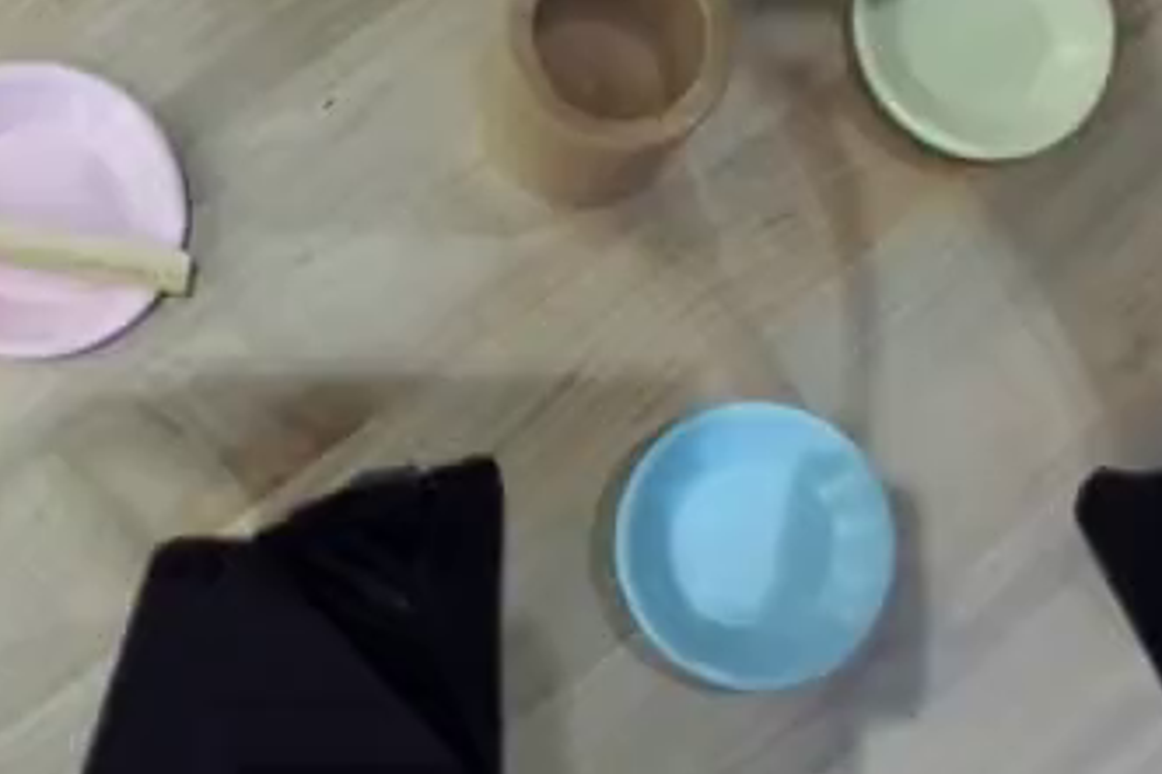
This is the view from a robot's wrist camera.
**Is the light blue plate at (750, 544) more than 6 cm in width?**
yes

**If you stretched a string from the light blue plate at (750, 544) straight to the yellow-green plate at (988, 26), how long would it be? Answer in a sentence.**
I'd say 17.1 cm.

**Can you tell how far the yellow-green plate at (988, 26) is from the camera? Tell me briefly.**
Close to 38.1 cm.

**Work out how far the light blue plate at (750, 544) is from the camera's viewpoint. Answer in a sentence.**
The light blue plate at (750, 544) sits about 35.8 cm away.

